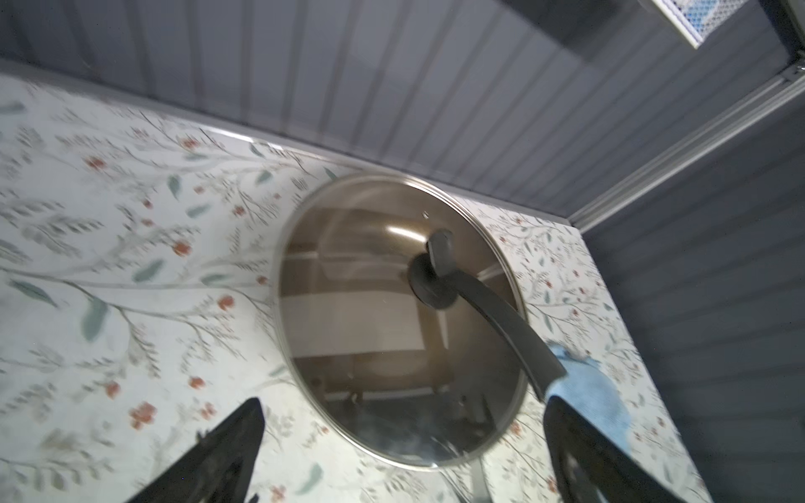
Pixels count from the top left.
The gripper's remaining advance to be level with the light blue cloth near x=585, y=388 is 22 centimetres.
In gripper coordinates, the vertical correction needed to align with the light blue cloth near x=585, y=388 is 27 centimetres down.
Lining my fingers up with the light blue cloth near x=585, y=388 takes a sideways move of 27 centimetres right.
